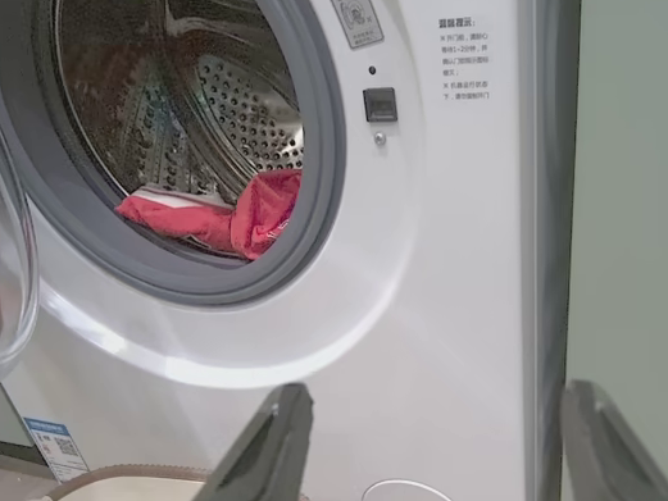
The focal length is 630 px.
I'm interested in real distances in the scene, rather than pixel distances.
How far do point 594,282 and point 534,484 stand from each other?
9.03 inches

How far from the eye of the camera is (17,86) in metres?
0.629

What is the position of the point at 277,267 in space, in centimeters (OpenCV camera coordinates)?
(-4.7, 1.7, 56.8)

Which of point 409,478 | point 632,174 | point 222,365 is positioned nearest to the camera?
point 632,174

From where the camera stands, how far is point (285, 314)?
588 millimetres

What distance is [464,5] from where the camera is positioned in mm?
399

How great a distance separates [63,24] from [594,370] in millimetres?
578

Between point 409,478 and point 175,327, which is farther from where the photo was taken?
point 175,327

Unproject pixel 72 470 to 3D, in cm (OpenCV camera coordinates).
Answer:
(-33.5, 28.6, 83.0)

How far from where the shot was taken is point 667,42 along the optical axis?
1.217 feet

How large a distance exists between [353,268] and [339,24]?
183mm

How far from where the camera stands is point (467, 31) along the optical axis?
0.404m

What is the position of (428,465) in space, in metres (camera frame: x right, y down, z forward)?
(0.089, 0.204, 0.570)

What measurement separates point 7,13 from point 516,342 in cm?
49.8

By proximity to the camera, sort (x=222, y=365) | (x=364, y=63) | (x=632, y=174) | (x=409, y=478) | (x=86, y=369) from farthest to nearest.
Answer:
(x=86, y=369) → (x=222, y=365) → (x=409, y=478) → (x=364, y=63) → (x=632, y=174)

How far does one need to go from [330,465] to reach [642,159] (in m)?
0.414

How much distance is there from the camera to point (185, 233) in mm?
689

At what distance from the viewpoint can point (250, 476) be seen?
0.086 m

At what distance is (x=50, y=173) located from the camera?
2.150 ft

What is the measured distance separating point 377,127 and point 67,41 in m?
0.367

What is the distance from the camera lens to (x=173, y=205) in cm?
69.6

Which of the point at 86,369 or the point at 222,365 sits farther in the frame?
the point at 86,369

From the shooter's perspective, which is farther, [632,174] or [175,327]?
[175,327]
